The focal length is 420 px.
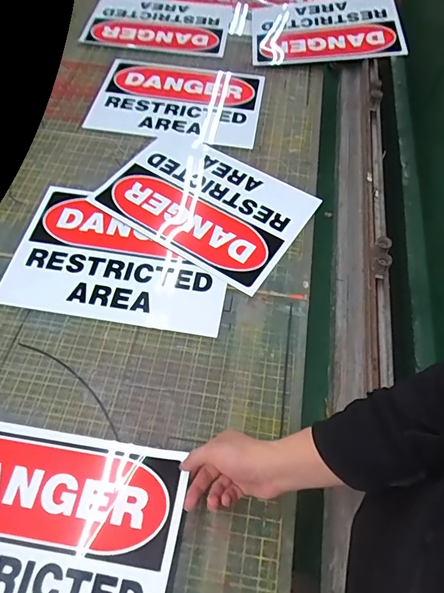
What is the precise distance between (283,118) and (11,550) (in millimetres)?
874

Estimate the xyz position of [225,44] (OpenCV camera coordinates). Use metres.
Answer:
(0.008, -0.631, 1.048)

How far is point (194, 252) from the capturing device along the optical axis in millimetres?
712

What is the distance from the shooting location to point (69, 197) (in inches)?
30.36

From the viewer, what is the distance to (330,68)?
101.3cm

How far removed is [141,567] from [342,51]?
3.618ft

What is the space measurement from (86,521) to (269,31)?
112.5 cm

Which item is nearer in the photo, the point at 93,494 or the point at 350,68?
the point at 93,494

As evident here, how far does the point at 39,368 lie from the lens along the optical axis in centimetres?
60.7

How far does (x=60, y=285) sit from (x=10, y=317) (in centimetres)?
8.7

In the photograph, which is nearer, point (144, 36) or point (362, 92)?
point (362, 92)

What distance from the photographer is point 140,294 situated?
0.671 m

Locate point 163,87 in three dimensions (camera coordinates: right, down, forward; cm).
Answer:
(-13.2, -47.4, 95.4)

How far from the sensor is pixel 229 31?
3.546 ft

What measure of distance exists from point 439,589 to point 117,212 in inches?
27.05

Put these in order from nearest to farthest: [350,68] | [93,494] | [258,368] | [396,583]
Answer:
[396,583] < [93,494] < [258,368] < [350,68]

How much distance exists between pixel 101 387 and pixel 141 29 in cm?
93.6

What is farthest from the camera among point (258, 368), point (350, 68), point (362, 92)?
point (350, 68)

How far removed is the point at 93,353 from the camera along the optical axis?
0.620 m

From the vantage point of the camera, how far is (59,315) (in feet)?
2.134

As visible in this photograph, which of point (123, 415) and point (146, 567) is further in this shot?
point (123, 415)

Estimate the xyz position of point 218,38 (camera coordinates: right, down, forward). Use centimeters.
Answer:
(-0.8, -65.1, 105.7)

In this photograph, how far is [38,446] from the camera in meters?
0.553
